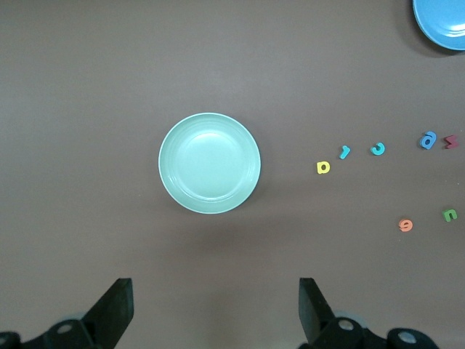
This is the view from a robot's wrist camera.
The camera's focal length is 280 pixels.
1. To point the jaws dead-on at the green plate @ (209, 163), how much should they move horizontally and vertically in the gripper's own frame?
1.6 inches left / 2.2 inches up.
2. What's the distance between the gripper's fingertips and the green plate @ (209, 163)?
Approximately 16.2 inches.
